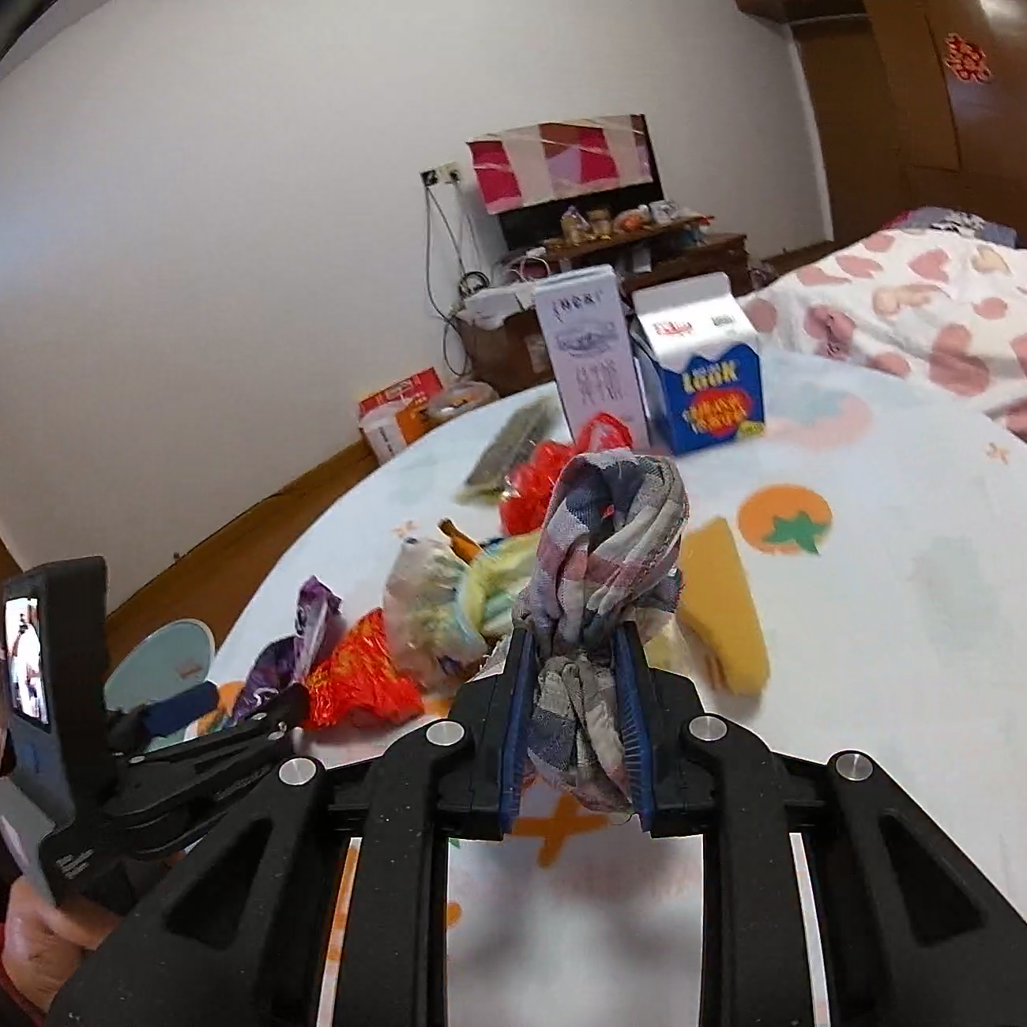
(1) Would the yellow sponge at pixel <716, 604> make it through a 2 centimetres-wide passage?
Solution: No.
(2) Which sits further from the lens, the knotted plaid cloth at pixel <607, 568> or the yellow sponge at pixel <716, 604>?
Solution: The yellow sponge is the farther one.
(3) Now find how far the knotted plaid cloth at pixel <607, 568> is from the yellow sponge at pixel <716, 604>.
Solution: 0.098 metres or so.
